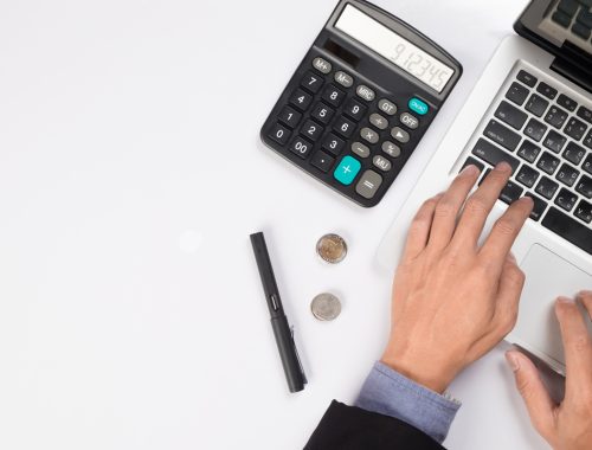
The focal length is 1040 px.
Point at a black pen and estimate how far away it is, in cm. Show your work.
Position in the image: (278, 317)
Edges: (255, 233), (298, 390)
Size in the image = √((298 - 255)² + (390 - 233)²) = 163 px
Real size ≈ 13.9 cm
Depth = focal length · real size / size in the image = 1040 · 13.9 / 163 = 88.7 cm
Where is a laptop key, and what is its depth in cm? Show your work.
Position in the image: (494, 154)
Edges: (475, 146), (519, 165)
Size in the image = √((519 - 475)² + (165 - 146)²) = 48 px
Real size ≈ 4.0 cm
Depth = focal length · real size / size in the image = 1040 · 4.0 / 48 = 86.7 cm
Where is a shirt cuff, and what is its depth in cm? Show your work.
Position in the image: (407, 402)
Edges: (364, 383), (451, 422)
Size in the image = √((451 - 364)² + (422 - 383)²) = 95 px
Real size ≈ 8.0 cm
Depth = focal length · real size / size in the image = 1040 · 8.0 / 95 = 87.6 cm
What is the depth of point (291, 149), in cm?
88.5
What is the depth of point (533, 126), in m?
0.868
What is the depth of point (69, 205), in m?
0.915
